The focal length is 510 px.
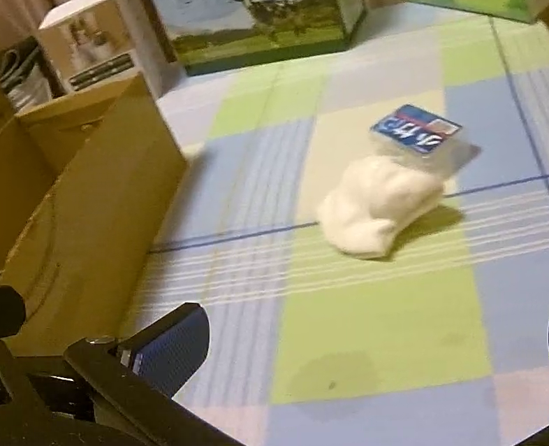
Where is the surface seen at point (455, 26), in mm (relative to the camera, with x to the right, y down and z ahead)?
(235, -262, 635)

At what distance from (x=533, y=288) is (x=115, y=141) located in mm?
385

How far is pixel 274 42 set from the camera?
710mm

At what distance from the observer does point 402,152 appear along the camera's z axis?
1.509 ft

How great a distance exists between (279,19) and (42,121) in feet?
1.12

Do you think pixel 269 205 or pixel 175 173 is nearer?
pixel 269 205

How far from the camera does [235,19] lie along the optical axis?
70.2 cm

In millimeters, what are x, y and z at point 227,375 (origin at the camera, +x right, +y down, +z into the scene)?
(-38, 112, 378)

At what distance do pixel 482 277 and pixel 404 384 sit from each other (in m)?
0.10

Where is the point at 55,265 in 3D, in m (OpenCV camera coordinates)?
(-0.175, 0.036, 0.391)

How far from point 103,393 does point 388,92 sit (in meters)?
0.55

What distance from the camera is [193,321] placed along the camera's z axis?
0.399 feet

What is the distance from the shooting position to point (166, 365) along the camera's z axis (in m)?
0.11

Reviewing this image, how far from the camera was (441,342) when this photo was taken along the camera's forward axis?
0.33m

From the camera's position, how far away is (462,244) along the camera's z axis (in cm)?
38.3

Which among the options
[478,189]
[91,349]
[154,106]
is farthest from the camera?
[154,106]

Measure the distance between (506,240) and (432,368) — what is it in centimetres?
12.1

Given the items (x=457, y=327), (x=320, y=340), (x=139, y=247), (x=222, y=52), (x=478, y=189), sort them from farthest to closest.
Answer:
(x=222, y=52) → (x=139, y=247) → (x=478, y=189) → (x=320, y=340) → (x=457, y=327)

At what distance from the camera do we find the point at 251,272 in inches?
17.70

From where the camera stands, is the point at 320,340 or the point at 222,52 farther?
the point at 222,52

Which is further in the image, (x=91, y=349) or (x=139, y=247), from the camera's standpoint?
(x=139, y=247)

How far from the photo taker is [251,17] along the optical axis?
692 mm

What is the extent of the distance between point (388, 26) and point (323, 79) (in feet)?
0.49
